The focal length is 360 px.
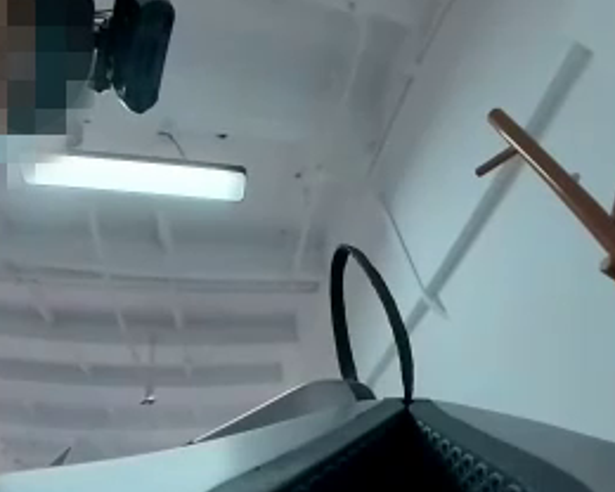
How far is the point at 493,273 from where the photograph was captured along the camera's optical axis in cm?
120.7

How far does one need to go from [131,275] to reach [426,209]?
230.2cm

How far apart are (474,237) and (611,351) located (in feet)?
2.308

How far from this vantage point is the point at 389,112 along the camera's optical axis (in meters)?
1.927

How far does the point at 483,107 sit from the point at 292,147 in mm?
1270

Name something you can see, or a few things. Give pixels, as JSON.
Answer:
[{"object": "strap", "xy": [403, 334]}]

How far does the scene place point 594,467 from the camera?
5.4 cm

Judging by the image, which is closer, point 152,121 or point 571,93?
point 571,93

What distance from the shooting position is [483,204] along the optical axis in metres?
1.226

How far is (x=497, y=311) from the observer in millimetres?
1180

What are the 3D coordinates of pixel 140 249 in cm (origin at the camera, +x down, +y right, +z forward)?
(3.7, -127.4, 279.2)

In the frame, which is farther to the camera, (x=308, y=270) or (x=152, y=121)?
(x=308, y=270)

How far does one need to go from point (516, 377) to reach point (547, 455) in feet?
4.180

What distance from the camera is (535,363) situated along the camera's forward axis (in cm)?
99.1

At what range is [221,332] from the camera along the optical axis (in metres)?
3.586

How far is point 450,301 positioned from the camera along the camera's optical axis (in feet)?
4.806

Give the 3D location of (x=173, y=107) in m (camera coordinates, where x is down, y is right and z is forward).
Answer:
(-0.723, -0.749, 1.910)
